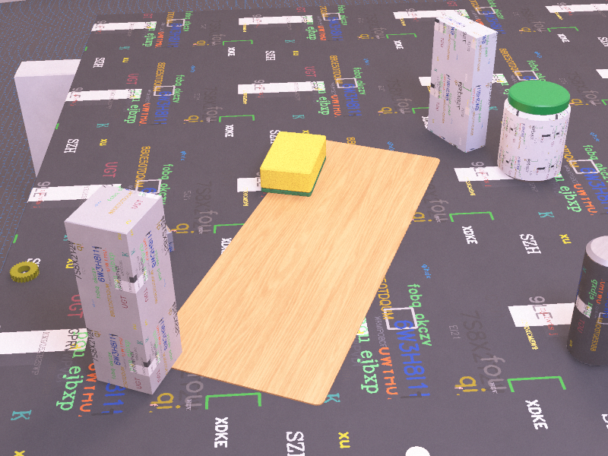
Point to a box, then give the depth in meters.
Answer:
(461,80), 1.240 meters

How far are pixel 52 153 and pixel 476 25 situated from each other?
2.114 feet

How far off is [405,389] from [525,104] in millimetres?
459

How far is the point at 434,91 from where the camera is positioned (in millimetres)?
1301

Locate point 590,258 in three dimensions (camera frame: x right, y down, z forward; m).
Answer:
(0.278, 0.029, 0.852)

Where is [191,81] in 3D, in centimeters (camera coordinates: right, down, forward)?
(-19.2, -25.1, 150.6)

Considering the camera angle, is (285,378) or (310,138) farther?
(310,138)

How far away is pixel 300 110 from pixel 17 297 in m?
0.57

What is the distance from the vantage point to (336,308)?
1.00m

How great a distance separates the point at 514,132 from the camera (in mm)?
1183

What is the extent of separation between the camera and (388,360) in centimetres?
92.7

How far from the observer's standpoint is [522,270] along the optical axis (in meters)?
1.05

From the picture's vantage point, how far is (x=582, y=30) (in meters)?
1.66

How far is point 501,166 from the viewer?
1230mm

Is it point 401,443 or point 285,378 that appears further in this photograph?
point 285,378

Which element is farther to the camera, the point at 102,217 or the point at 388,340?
the point at 388,340

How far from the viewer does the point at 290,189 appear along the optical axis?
46.88 inches

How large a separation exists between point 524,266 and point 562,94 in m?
0.26
